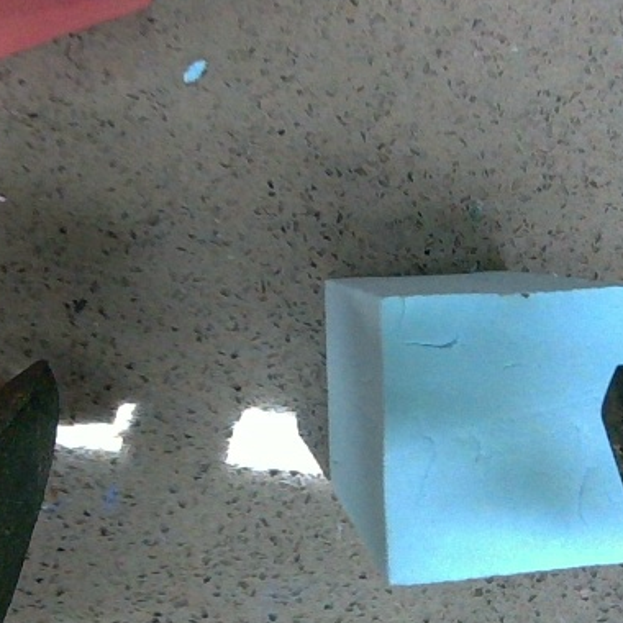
> How far are you from the blue block at 472,469? Measure from the fingertips.
50 millimetres.
